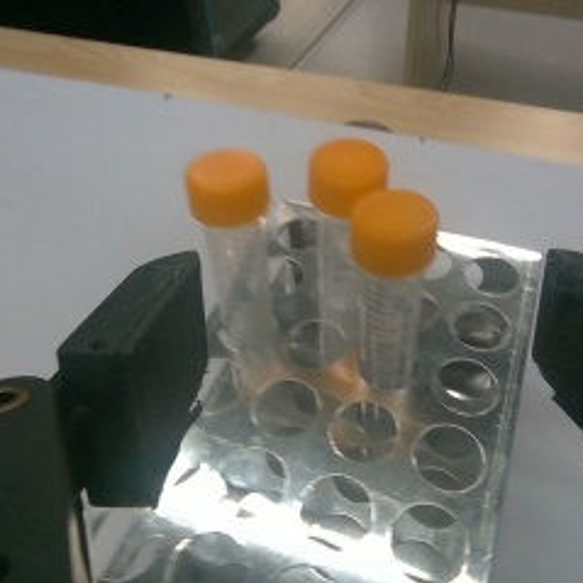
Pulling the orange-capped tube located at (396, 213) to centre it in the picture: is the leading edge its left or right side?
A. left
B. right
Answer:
A
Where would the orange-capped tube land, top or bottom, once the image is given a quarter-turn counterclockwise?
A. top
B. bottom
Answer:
A
